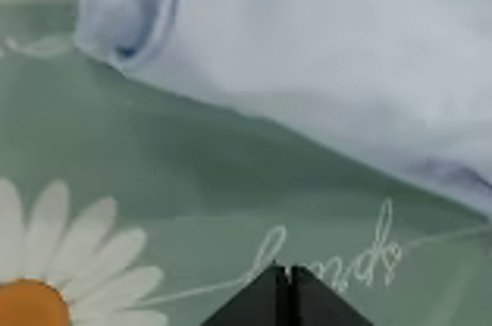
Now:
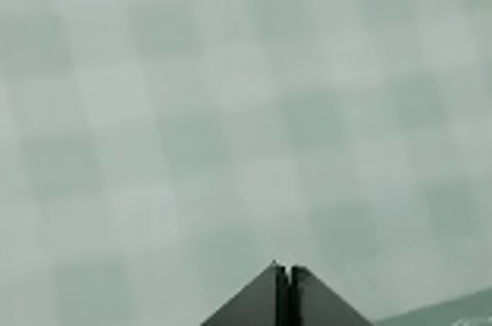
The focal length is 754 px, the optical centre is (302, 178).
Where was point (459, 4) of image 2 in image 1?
out of view
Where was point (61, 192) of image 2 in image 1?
out of view
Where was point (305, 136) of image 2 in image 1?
out of view
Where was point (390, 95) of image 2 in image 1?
out of view
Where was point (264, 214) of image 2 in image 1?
out of view
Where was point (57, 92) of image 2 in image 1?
out of view
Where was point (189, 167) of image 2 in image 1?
out of view
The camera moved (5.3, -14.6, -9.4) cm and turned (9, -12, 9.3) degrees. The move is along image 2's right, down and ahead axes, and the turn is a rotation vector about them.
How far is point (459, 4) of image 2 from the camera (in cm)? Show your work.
Same point in image 1: out of view, so can't triangulate
Depth ≈ 55.2 cm
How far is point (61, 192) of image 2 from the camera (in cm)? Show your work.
Same point in image 1: out of view, so can't triangulate
Depth ≈ 42.7 cm
